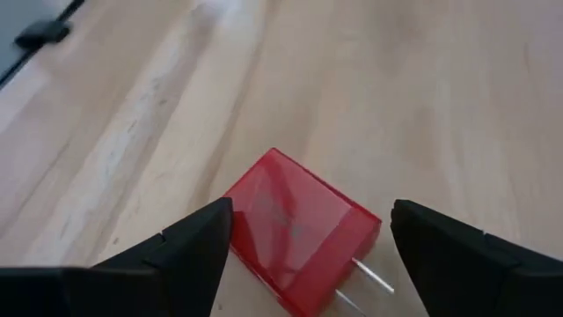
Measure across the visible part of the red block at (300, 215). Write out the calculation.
Real size ≈ 4.0 cm
Opposite edges: (256, 275), (326, 183)
Size in the image = sqrt((326 - 256)^2 + (275 - 183)^2) = 116 px
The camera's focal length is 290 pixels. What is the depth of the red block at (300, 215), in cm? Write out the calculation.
Distance from the camera = focal length * real size / size in the image = 290 * 4.0 / 116 = 10.0 cm
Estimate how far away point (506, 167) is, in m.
0.12
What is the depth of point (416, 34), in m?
0.16
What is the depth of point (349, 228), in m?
0.10
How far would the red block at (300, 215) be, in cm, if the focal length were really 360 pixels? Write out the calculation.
Distance from the camera = focal length * real size / size in the image = 360 * 4.0 / 116 = 12.4 cm
